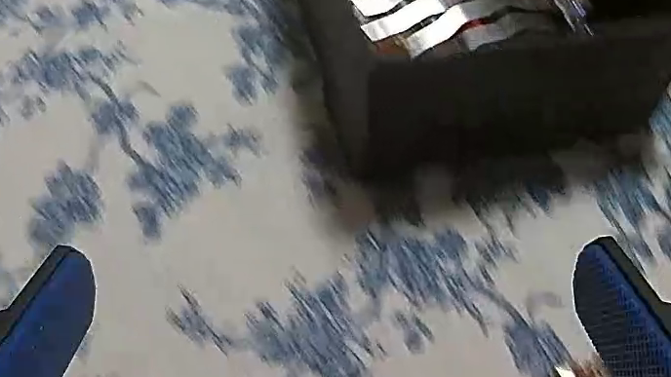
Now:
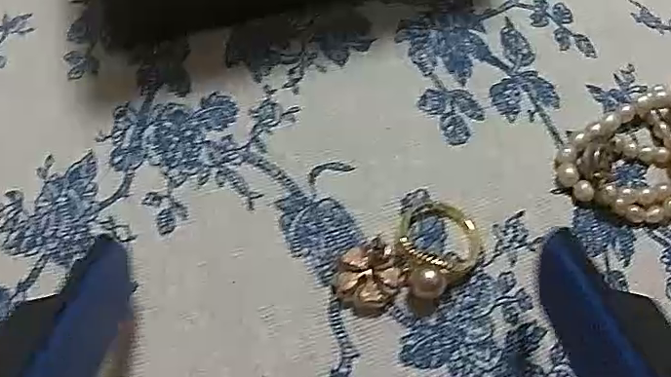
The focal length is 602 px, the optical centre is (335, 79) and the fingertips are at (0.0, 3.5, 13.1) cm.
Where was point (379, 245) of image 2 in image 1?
[580, 361]
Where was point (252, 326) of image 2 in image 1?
out of view
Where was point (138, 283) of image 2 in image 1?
out of view
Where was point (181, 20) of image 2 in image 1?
[411, 159]
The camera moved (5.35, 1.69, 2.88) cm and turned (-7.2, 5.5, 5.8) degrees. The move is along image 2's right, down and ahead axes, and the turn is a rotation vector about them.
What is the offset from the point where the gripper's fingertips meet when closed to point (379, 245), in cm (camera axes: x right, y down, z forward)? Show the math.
Same point in image 1: (580, 361)
Lens distortion: too large to triangulate
Depth ≈ 13.3 cm
Right of the camera = (x − centre x) × depth ÷ focal length = (379 − 335) × 13.3 ÷ 602 = 1.0 cm
Down from the camera = (y − centre y) × depth ÷ focal length = (245 − 79) × 13.3 ÷ 602 = 3.7 cm
Offset = (right, down, depth) − fingertips = (1.0, 3.7, 13.3) − (0.0, 3.5, 13.1) = (1.0, 0.2, 0.2) cm
Between the fingers? yes
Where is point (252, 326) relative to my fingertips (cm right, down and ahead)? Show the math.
Same point in image 1: out of view, so can't triangulate
Depth ≈ 12.4 cm
Right of the camera ≈ -1.8 cm
Down from the camera ≈ 5.5 cm
Offset = (right, down, depth) − fingertips = (-1.8, 5.5, 12.4) − (0.0, 3.5, 13.1) = (-1.8, 2.0, -0.7) cm
Between the fingers? maybe
